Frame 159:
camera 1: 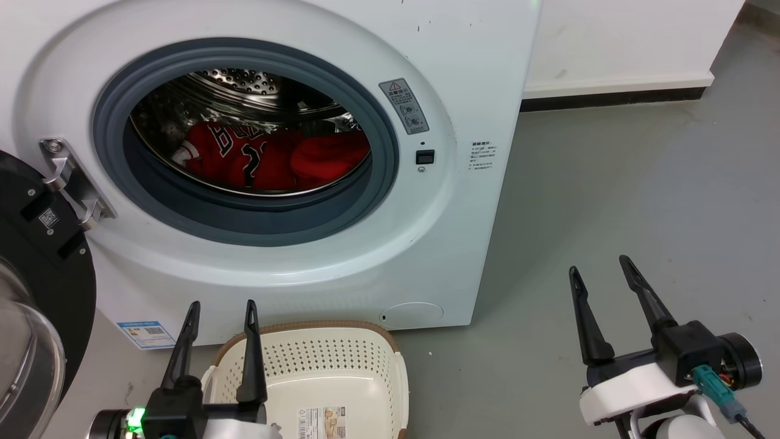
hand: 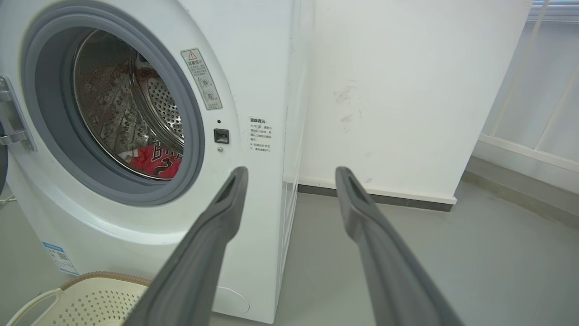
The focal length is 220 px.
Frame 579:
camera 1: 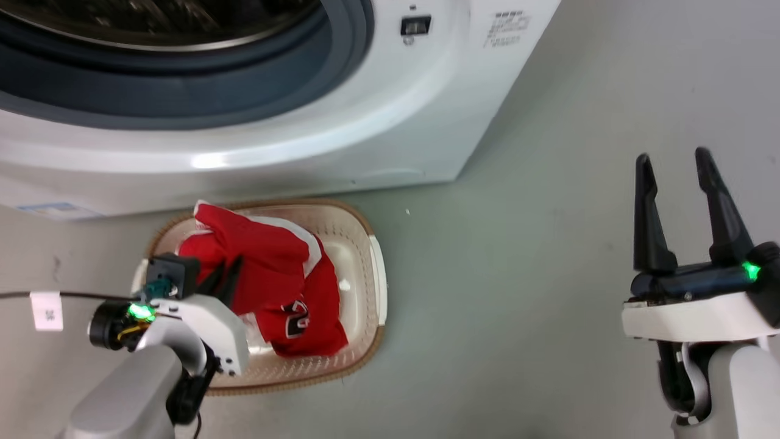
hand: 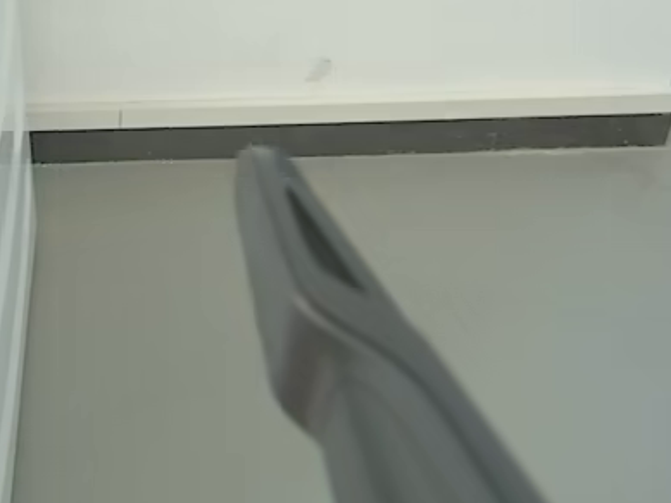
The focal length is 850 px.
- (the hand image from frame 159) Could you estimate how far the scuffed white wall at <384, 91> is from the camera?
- 83.7cm
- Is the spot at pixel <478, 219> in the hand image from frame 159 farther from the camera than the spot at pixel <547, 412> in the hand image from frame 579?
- Yes
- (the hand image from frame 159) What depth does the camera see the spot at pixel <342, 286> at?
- 65.2cm
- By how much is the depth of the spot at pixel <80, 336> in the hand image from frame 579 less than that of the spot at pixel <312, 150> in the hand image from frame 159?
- 24.1cm
